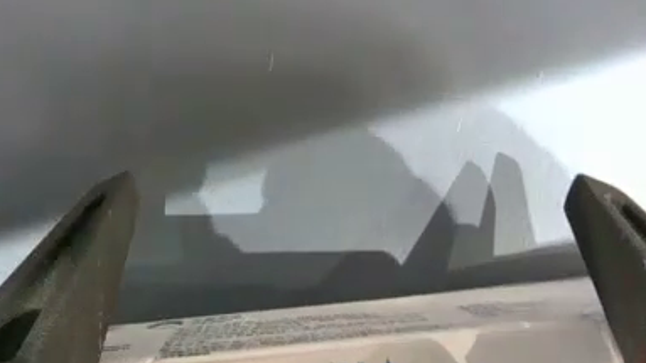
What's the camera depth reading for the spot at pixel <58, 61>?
Its depth is about 14.1 cm.

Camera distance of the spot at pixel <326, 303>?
It's 15.1 cm away.

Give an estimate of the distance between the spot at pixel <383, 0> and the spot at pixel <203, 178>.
Roughly 6.7 cm.

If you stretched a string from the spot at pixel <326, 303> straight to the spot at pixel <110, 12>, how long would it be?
Around 9.5 cm.

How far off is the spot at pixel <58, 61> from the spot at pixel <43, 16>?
roughly 1.1 cm

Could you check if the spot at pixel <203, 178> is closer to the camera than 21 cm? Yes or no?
yes

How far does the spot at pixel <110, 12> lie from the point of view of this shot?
Depth: 14.1 cm.

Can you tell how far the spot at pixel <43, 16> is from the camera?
Looks like 13.9 cm.

